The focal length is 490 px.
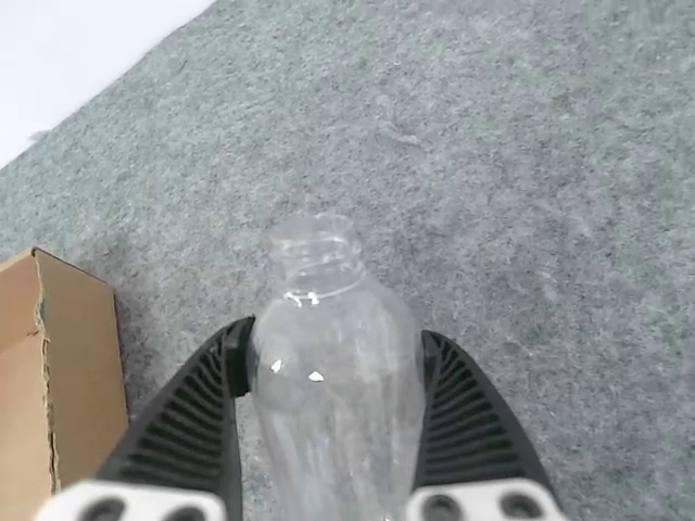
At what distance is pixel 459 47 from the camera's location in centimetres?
28.5

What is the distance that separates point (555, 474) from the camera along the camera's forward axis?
0.596 feet

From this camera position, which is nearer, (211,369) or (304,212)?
(211,369)

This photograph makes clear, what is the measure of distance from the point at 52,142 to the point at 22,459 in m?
0.24

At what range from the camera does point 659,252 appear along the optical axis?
20.1cm

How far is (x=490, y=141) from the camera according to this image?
0.822 ft

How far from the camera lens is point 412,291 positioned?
0.23 m

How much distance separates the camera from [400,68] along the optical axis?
0.29 m

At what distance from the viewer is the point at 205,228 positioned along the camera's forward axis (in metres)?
0.29

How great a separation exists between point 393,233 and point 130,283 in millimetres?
163

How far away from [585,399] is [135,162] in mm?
311

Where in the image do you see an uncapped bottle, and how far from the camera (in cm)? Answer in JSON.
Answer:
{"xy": [326, 375], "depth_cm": 13.4}

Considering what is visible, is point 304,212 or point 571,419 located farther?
point 304,212

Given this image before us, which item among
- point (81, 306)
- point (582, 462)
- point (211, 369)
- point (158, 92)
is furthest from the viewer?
point (158, 92)

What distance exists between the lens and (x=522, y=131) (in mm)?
247

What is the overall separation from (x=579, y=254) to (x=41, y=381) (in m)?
0.30

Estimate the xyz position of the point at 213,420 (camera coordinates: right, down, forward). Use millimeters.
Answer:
(-29, 32, 100)

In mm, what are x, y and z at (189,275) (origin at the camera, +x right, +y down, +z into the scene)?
(-96, 8, 280)
